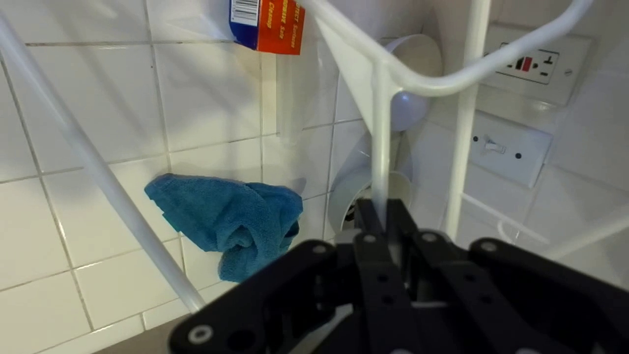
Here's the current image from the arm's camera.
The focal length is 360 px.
**Question:** depth from camera for the blue cloth
Use m. (Use "can't see it" if it's out of view.)
**Answer:** Approximately 0.434 m.

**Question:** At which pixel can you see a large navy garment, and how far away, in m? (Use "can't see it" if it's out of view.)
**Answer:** can't see it

